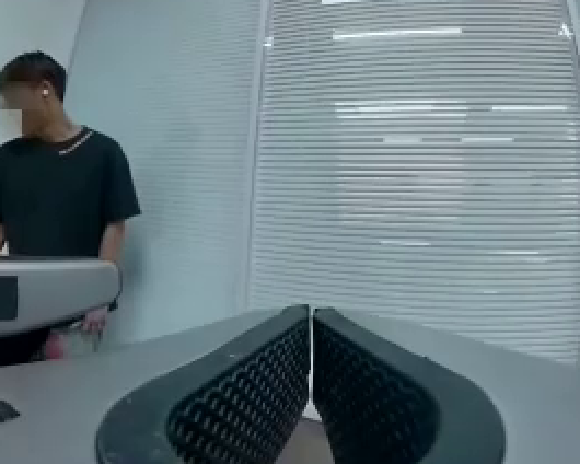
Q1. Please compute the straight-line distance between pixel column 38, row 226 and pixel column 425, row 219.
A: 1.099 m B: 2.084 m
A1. A

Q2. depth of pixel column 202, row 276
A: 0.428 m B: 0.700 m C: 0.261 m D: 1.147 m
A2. D

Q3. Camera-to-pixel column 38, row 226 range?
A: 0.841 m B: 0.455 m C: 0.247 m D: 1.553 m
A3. A

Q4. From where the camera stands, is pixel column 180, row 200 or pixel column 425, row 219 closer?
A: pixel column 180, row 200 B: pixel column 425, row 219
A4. B

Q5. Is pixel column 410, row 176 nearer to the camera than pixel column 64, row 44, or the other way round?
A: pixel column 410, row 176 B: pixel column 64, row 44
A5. A

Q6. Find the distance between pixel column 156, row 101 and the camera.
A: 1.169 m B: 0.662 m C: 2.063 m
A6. A

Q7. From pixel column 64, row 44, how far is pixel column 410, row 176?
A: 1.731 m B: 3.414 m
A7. A

